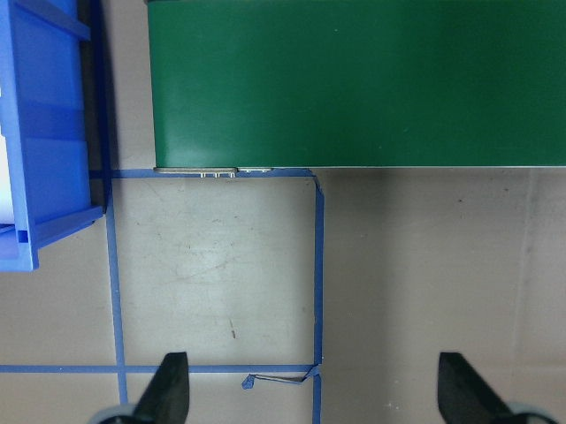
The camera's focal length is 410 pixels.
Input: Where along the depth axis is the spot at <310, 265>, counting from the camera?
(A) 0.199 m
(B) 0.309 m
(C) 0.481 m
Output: (C) 0.481 m
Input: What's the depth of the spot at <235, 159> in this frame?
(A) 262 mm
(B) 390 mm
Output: (B) 390 mm
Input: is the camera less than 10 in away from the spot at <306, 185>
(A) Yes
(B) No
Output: (B) No
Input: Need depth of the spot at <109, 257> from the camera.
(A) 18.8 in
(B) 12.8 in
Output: (A) 18.8 in
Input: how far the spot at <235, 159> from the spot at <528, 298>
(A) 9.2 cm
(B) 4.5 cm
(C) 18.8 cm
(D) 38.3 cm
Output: (D) 38.3 cm
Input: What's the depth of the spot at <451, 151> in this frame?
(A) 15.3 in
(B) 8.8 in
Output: (A) 15.3 in
